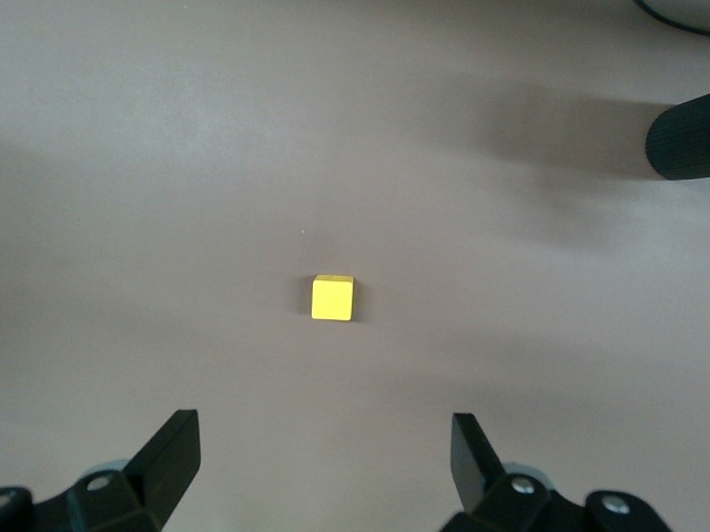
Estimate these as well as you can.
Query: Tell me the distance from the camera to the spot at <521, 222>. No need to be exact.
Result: Approx. 57 centimetres
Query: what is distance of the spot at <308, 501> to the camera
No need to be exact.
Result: Approx. 63 centimetres
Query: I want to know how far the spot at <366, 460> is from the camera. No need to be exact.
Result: Approx. 62 centimetres
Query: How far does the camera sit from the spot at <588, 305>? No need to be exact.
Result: Approx. 59 centimetres
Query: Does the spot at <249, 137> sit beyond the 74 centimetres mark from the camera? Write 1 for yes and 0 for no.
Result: 0
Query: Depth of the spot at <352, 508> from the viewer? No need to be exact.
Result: Approx. 63 centimetres
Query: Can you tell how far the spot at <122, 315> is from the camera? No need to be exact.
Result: Approx. 60 centimetres
